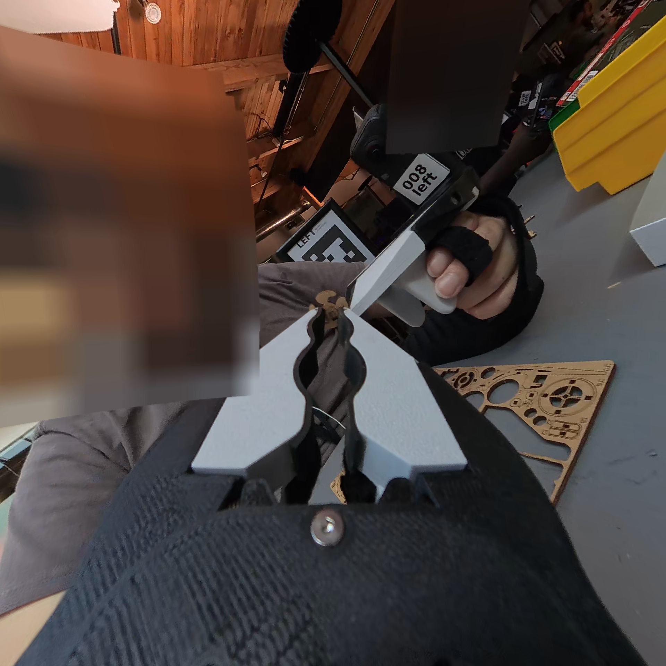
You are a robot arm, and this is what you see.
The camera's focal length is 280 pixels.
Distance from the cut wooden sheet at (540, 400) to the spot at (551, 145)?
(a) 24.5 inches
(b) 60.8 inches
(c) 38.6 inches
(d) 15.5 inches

(c)

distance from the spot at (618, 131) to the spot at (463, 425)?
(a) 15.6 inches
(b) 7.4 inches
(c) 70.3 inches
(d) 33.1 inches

(a)

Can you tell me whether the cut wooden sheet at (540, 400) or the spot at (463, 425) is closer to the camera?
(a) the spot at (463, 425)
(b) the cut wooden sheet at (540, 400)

(a)

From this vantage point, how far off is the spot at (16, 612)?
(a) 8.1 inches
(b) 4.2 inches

(a)

